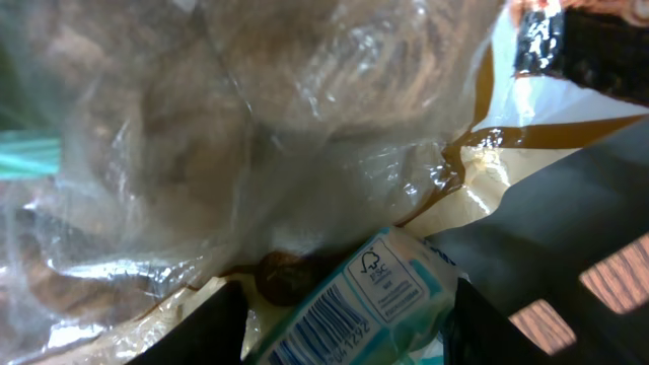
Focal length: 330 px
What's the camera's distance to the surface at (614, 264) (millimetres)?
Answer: Depth: 88 millimetres.
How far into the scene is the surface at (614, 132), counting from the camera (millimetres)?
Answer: Depth: 89 millimetres.
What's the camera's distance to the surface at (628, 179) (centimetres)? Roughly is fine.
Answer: 9 centimetres from the camera.
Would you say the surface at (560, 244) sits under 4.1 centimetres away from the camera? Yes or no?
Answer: No.
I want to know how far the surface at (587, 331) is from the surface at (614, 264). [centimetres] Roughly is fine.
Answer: Close to 2 centimetres.
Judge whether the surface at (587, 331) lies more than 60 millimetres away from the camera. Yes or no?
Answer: Yes.
